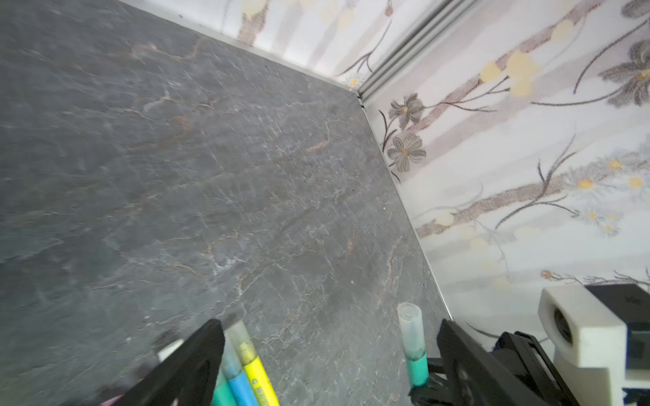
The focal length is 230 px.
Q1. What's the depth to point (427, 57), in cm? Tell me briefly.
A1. The camera is separated from point (427, 57) by 58 cm.

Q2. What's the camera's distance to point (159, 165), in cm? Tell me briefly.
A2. From where the picture was taken, point (159, 165) is about 23 cm away.

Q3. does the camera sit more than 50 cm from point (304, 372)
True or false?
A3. False.

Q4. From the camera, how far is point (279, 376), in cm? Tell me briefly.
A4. The depth of point (279, 376) is 24 cm.

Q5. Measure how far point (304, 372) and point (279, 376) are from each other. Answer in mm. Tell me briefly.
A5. The vector from point (304, 372) to point (279, 376) has a length of 31 mm.

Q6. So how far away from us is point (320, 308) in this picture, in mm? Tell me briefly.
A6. Point (320, 308) sits 297 mm from the camera.

